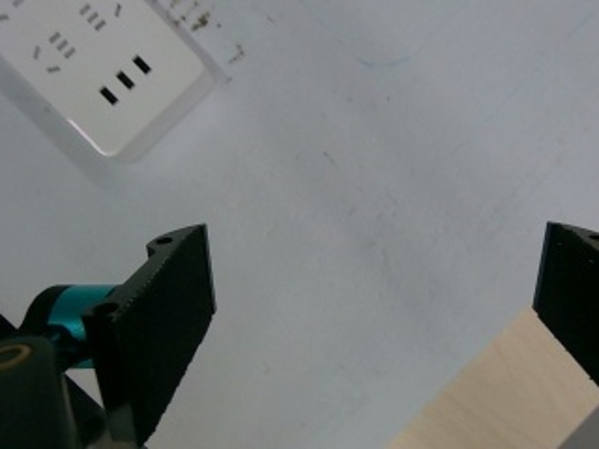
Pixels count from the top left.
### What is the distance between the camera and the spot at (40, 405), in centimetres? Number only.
5

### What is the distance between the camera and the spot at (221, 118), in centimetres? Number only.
29

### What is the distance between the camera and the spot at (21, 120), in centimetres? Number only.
29

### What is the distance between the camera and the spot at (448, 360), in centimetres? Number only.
29

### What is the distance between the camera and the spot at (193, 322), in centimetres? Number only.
9

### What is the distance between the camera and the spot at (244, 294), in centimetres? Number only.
29

